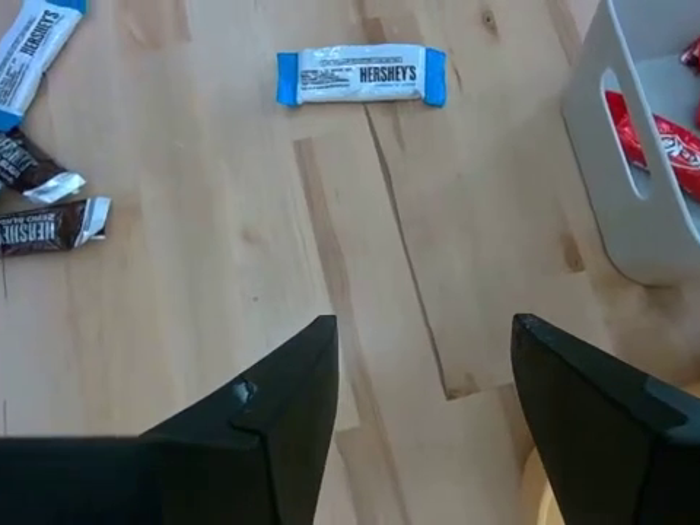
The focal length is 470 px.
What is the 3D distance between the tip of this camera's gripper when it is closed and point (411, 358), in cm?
13.2

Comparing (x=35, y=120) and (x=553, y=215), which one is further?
(x=35, y=120)

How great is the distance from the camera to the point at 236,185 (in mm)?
265

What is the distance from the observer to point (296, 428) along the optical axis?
0.237 feet

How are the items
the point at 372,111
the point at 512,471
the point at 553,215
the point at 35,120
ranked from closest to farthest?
the point at 512,471 → the point at 553,215 → the point at 372,111 → the point at 35,120

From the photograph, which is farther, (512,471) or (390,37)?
(390,37)

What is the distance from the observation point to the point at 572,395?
76 mm

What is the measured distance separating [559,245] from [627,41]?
4.37 inches

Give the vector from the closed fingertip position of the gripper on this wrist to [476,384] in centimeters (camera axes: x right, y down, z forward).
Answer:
(4.2, 4.2, 12.2)

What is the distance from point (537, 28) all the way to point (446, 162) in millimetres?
99

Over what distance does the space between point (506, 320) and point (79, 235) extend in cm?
22.4

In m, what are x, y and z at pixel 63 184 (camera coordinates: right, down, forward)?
(-0.150, -0.041, 0.262)

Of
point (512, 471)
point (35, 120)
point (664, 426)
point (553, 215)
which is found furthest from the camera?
point (35, 120)

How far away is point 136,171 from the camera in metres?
0.273

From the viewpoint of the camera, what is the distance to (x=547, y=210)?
0.797 ft

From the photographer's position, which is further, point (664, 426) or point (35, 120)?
point (35, 120)

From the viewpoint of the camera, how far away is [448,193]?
0.251 metres

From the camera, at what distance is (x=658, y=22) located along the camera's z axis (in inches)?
8.67

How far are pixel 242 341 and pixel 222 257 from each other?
46mm

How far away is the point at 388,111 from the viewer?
0.264 metres

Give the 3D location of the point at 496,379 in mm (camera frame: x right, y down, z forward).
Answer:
(72, 58, 229)

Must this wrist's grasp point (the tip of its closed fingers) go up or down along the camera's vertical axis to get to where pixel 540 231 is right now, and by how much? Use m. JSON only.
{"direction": "up", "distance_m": 0.034}

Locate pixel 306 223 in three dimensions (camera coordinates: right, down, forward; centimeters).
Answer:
(-2.2, -2.1, 25.6)

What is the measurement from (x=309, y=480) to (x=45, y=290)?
0.785ft

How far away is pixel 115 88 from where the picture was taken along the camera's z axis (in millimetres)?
285

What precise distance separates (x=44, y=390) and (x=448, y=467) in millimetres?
206

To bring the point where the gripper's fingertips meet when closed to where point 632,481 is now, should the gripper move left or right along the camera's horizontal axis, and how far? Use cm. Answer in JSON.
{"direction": "right", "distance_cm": 1.8}
